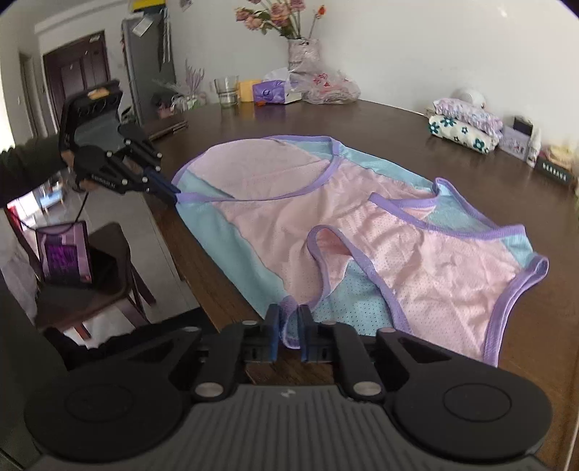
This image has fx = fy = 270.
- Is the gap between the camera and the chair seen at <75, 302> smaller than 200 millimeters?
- no
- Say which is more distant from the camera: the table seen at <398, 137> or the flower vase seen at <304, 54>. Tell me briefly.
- the flower vase
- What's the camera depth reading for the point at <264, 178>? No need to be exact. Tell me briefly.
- The depth is 357 millimeters.
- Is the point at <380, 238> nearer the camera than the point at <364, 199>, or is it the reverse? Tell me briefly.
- The nearer one is the point at <380, 238>.
